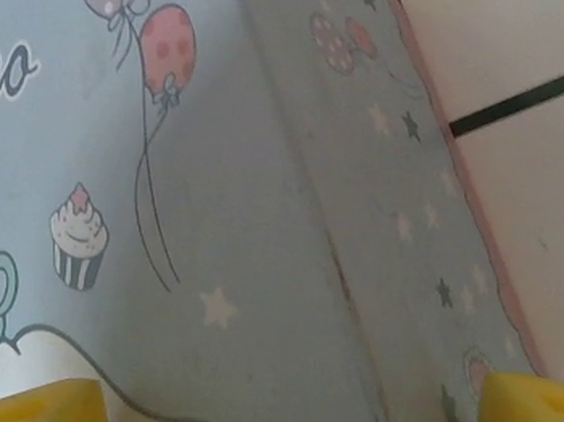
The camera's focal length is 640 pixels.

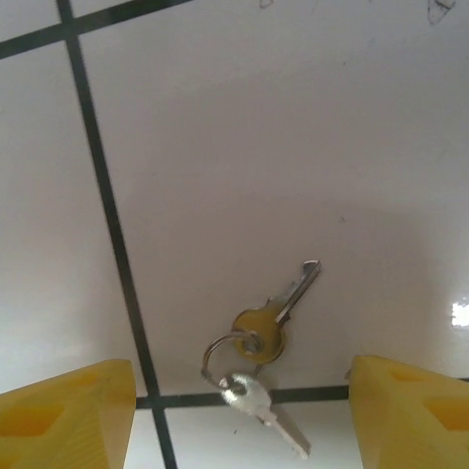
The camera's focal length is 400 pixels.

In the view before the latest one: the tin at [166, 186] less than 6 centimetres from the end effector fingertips yes
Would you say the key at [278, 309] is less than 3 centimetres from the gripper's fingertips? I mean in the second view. yes
